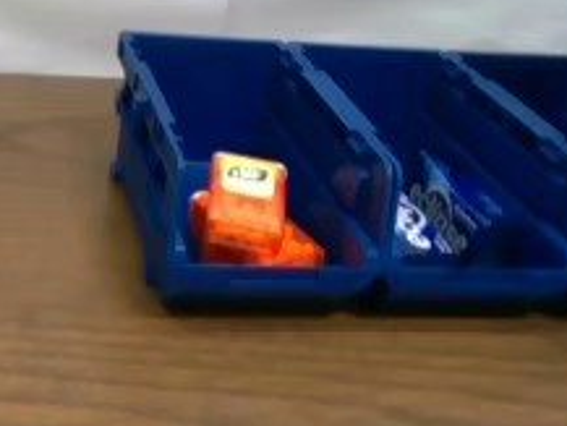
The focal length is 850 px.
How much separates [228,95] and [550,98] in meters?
0.206

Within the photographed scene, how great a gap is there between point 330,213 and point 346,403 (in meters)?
0.096

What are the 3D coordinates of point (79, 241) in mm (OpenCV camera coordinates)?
(-104, 15, 429)

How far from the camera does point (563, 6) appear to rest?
27.85 inches

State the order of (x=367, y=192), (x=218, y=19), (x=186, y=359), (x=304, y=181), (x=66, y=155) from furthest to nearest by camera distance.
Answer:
(x=218, y=19), (x=66, y=155), (x=304, y=181), (x=367, y=192), (x=186, y=359)

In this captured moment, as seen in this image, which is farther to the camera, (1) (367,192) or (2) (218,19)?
(2) (218,19)

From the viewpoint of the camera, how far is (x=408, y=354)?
0.416m

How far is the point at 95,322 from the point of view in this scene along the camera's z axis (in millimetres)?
379

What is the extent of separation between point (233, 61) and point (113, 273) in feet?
0.500

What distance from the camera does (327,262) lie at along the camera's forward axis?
0.432 metres

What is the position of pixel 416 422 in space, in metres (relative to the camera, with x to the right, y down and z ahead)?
(0.052, 0.086, 0.378)

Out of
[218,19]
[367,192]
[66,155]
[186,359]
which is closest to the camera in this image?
[186,359]

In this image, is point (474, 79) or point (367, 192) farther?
point (474, 79)

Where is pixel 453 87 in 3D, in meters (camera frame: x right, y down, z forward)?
(0.091, -0.071, 0.523)

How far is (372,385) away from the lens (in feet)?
1.281

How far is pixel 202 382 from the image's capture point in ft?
1.192

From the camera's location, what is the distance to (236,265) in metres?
0.383

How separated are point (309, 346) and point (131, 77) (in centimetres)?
15.9

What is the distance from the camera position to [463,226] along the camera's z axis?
455mm

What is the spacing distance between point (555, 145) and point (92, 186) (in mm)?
234

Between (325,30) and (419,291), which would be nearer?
(419,291)

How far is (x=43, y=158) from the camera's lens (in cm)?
49.3

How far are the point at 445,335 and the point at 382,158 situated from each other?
0.095 meters
